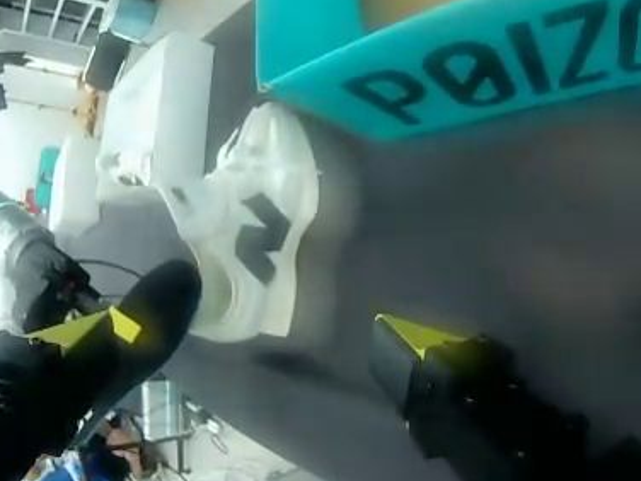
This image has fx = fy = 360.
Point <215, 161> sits 0.553 m from the camera.
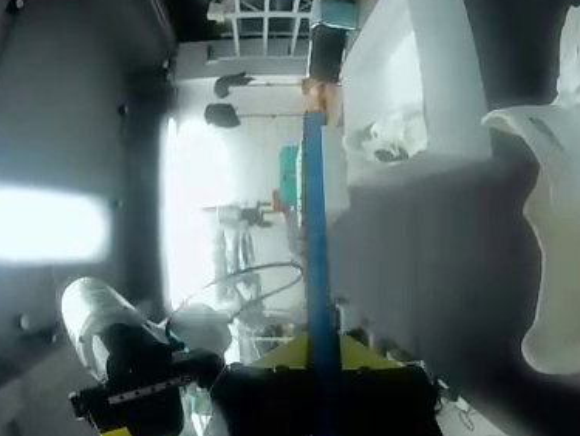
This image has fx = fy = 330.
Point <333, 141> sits 1.120 m from the camera.
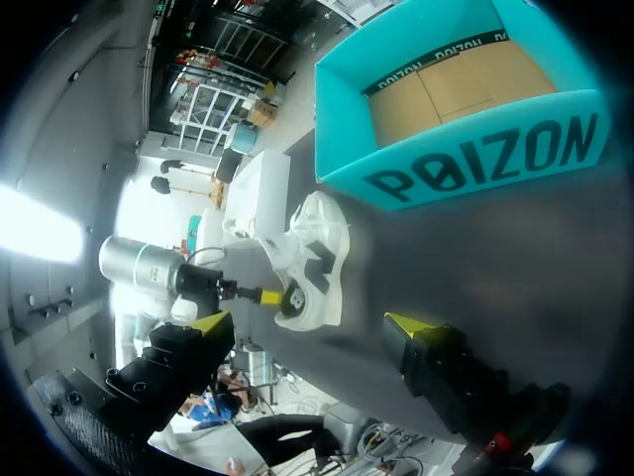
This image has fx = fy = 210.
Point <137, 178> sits 3.507 m from the camera.
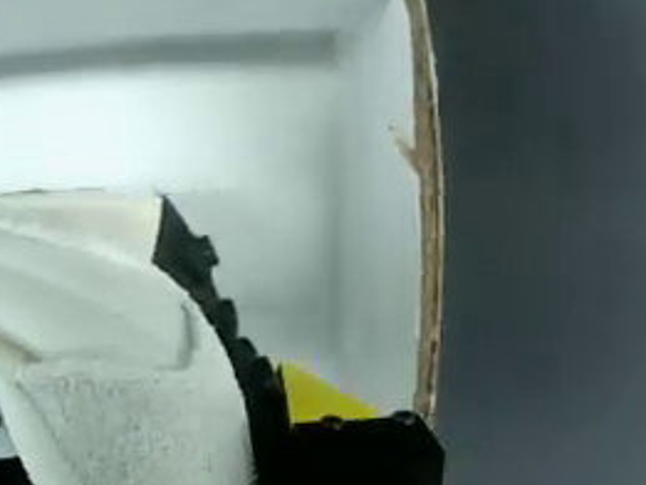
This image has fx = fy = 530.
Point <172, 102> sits 0.186 m from the camera.
